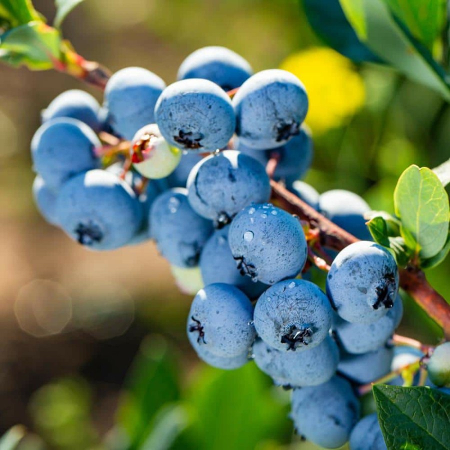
Estimate the camera's range to the blueberry at x=99, y=210. Answer in inches. A rough figure will do.

Approx. 6 inches

Which one's further back, the spot at pixel x=374, y=328 or the spot at pixel x=338, y=136?

The spot at pixel x=338, y=136

Work out how far the spot at pixel x=274, y=131 is from the camera's viewpoint. Answer in inches. A rough figure will do.

Approx. 6 inches

In this image, is the spot at pixel x=269, y=231 over 9 inches away from the camera? (yes/no)

No

